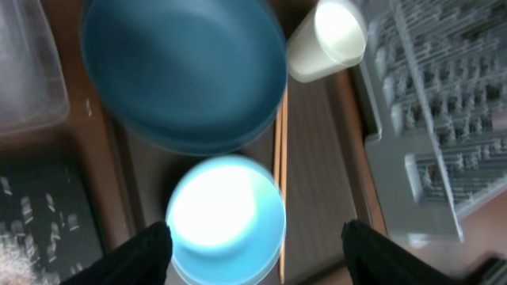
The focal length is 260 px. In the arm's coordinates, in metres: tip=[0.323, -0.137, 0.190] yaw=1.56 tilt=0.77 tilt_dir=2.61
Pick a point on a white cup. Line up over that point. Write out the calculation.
White cup: pixel (328, 39)
Spot straight below the gripper: (177, 208)
Gap right in the picture ≈ 0.153 m
Gap up in the picture ≈ 0.194 m
Picture right, in the arm's axes = (cos(yaw), sin(yaw)) = (cos(1.56), sin(1.56)) = (0.011, 1.000)
Picture up, in the arm's axes = (-sin(yaw), cos(yaw)) = (-1.000, 0.011)
Move = gap right * picture right + gap up * picture up = 0.153 * (0.011, 1.000) + 0.194 * (-1.000, 0.011) = (-0.192, 0.155) m
New position = tip + move = (0.323, -0.137) + (-0.192, 0.155) = (0.131, 0.018) m
Length of the move = sqrt((-0.192)^2 + 0.155^2) = 0.247 m
Lined up to begin with (within 0.02 m)? 0.247 >= 0.02, so no
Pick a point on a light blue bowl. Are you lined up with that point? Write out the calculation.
Light blue bowl: pixel (234, 262)
Spot straight below the gripper: (177, 208)
Gap right in the picture ≈ 0.062 m
Gap up in the picture ≈ -0.054 m
Picture right, in the arm's axes = (cos(yaw), sin(yaw)) = (cos(1.56), sin(1.56)) = (0.011, 1.000)
Picture up, in the arm's axes = (-sin(yaw), cos(yaw)) = (-1.000, 0.011)
Move = gap right * picture right + gap up * picture up = 0.062 * (0.011, 1.000) + (-0.054) * (-1.000, 0.011) = (0.055, 0.061) m
New position = tip + move = (0.323, -0.137) + (0.055, 0.061) = (0.378, -0.076) m
Length of the move = sqrt(0.055^2 + 0.061^2) = 0.082 m
Lined up (within 0.02 m)? 0.082 >= 0.02, so no
